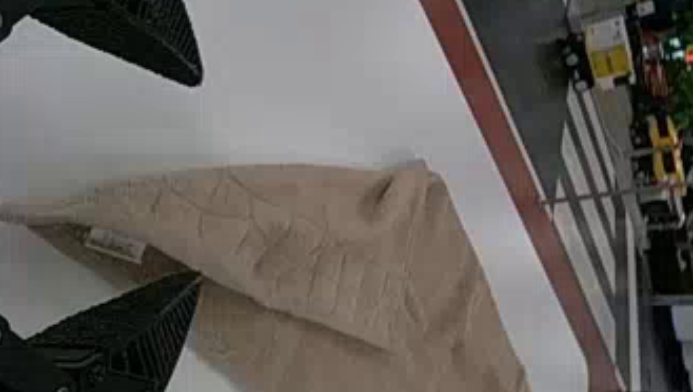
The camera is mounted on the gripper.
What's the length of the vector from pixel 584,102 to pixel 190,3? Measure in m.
About 6.38 meters, straight-line.
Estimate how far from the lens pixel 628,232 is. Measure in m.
About 7.02 meters from the camera.
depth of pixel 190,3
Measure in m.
0.32 meters or so.
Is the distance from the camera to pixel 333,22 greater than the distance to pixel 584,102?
no
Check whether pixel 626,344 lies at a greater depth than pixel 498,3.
yes
